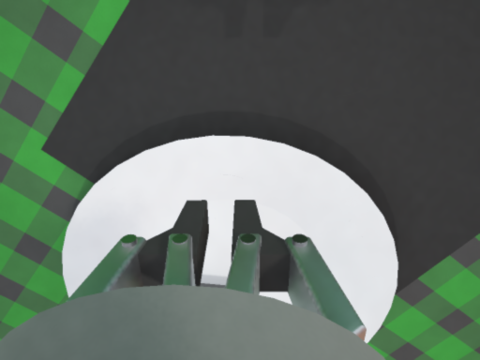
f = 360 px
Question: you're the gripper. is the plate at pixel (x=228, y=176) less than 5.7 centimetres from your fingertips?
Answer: No

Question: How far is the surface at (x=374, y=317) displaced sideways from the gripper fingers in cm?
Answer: Right by 10.8 centimetres

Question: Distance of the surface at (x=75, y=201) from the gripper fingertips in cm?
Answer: 16.4 centimetres

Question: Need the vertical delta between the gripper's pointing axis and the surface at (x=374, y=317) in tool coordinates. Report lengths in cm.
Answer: Down by 14.4 centimetres

